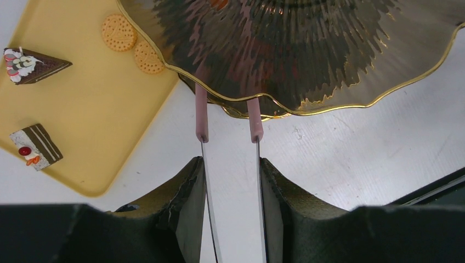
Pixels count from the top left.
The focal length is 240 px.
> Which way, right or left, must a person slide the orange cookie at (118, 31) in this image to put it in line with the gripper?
Right
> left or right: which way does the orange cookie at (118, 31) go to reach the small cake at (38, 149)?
Left
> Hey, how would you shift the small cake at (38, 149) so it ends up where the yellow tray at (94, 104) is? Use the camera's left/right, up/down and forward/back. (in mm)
Right by 75 millimeters, up by 68 millimeters, forward by 16 millimeters
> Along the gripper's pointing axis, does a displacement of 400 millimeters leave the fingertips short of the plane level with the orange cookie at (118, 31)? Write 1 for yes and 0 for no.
0
